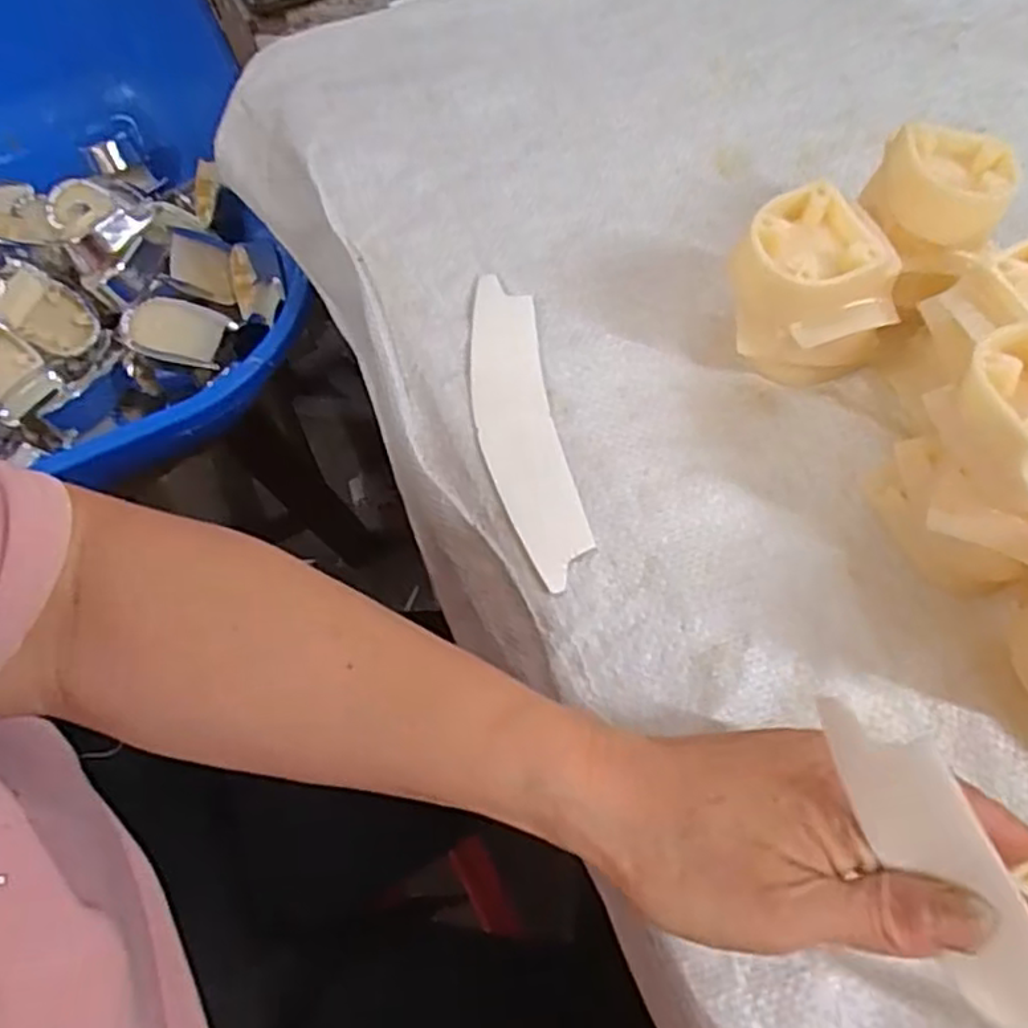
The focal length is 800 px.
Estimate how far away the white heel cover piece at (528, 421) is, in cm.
35.9
